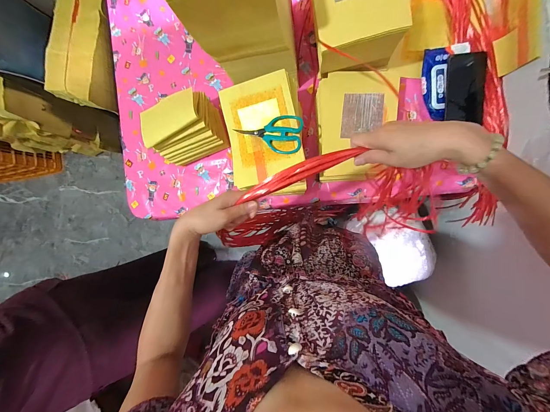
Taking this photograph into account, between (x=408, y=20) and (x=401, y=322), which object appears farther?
(x=408, y=20)

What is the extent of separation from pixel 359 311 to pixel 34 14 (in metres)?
1.561

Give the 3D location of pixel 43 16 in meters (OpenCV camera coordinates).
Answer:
(-0.966, -0.791, 1.006)

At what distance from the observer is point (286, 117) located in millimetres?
526

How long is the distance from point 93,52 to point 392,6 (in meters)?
1.029

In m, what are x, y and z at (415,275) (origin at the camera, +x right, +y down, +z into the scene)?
(0.462, 0.228, 0.793)

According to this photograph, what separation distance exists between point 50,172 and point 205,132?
5.330ft

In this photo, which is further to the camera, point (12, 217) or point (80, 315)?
point (12, 217)

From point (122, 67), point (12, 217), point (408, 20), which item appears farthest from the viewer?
point (12, 217)

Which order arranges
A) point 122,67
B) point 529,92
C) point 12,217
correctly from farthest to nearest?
point 12,217 > point 122,67 > point 529,92

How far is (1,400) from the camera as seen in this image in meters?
0.496

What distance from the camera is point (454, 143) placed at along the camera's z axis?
26.2cm

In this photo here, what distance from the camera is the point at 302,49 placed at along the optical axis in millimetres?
639

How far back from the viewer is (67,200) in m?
1.656

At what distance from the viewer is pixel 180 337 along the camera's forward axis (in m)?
0.378

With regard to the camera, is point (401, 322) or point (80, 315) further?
point (80, 315)

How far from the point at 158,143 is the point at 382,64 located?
1.834 feet

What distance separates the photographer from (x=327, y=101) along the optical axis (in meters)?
0.584

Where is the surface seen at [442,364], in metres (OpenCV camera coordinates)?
(0.124, 0.117, 0.179)

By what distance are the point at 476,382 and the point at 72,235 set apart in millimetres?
2186

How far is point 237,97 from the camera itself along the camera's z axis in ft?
1.761

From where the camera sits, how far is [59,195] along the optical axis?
162.8 centimetres

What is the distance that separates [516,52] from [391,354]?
2.213 feet
